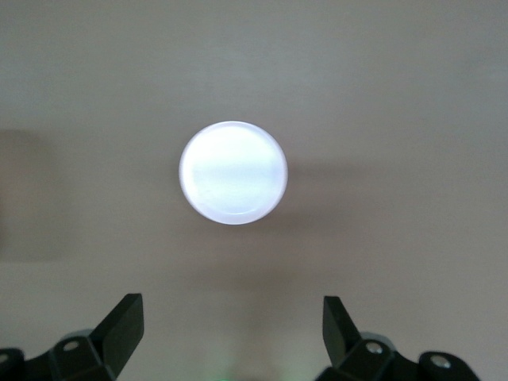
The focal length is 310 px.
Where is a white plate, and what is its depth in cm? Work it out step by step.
Location: (234, 172)
Edges: (178, 173), (287, 173)
Apparent span = 287 - 178 = 109 px
True span ~ 19.3 cm
Distance from the camera = focal length * true span / apparent span = 310 * 19.3 / 109 = 54.9 cm
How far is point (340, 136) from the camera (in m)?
0.541
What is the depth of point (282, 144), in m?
0.545
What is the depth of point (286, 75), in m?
0.518
